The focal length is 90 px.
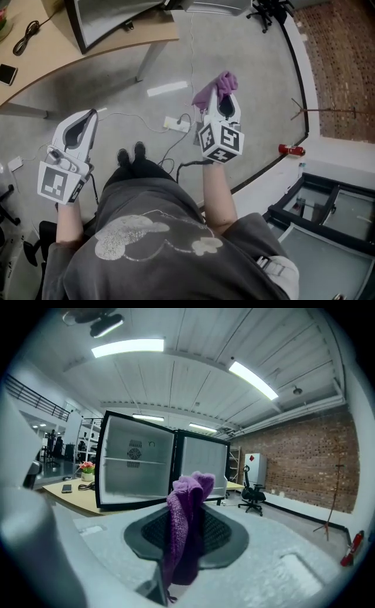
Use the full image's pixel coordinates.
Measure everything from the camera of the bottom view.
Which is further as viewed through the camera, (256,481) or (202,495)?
(256,481)

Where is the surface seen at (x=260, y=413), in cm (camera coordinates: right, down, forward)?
(236.0, -150.0, 221.6)

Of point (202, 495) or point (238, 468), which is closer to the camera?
point (202, 495)

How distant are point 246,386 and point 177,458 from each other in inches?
92.33

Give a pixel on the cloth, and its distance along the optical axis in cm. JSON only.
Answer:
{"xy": [186, 500], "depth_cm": 7.9}

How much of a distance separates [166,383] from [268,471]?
149.37 inches

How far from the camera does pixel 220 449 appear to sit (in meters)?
0.616

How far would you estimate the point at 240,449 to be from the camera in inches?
135.83

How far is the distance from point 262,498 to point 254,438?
2.228 m

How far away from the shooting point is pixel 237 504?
2.103 meters

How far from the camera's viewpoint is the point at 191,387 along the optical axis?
5.989 feet

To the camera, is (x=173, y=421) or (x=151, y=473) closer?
(x=151, y=473)

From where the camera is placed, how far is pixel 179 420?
3.445m

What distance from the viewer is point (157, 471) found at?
648 mm

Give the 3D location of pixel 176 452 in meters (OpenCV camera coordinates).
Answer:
(-0.071, -0.040, 0.524)

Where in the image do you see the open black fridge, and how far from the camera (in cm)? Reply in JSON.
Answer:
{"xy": [135, 473], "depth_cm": 58.1}

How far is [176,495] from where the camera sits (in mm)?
80

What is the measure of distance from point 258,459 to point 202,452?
2.407 meters

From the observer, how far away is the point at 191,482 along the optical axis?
90 mm
